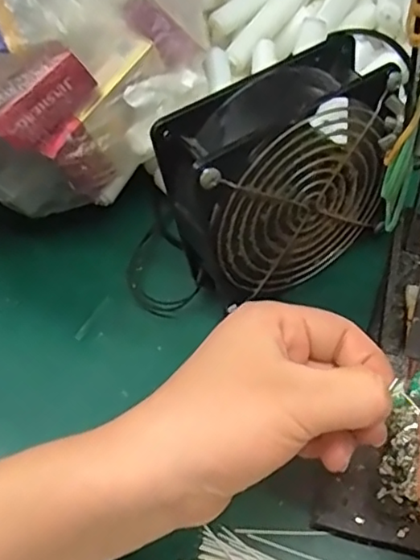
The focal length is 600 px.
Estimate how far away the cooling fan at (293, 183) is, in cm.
31.8
